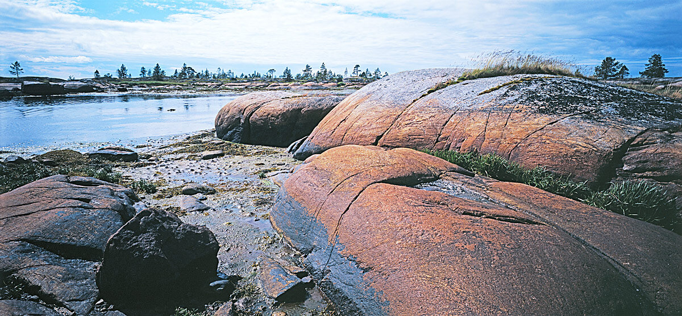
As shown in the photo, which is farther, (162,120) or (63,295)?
(162,120)

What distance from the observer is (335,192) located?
4.90 m

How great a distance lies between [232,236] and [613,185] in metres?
5.42

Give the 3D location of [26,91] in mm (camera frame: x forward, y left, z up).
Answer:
(48344, 42096, 8936)

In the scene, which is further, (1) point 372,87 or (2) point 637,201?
(1) point 372,87

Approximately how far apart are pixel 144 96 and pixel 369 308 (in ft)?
181

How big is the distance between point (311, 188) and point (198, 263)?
184 centimetres

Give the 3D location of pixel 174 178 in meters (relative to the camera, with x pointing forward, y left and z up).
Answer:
(8.70, 4.02, -0.49)

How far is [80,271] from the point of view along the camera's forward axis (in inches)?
161

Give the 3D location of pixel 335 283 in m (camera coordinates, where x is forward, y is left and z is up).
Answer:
(4.00, 0.06, -1.40)

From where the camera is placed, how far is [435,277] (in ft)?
10.8

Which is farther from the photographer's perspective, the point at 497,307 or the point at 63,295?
the point at 63,295

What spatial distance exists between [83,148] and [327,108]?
8613 mm

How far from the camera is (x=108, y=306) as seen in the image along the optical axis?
3693 mm

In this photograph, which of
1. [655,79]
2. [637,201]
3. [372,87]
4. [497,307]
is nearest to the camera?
[497,307]

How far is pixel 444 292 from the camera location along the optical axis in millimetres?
3137

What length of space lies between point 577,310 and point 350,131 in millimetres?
6382

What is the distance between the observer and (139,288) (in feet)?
12.4

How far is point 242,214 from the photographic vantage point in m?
6.39

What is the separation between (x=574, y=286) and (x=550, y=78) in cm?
567

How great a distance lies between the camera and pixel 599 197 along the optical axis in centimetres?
468

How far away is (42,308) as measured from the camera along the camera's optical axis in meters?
3.42

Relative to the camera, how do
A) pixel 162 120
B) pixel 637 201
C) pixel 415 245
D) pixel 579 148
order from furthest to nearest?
pixel 162 120 → pixel 579 148 → pixel 637 201 → pixel 415 245
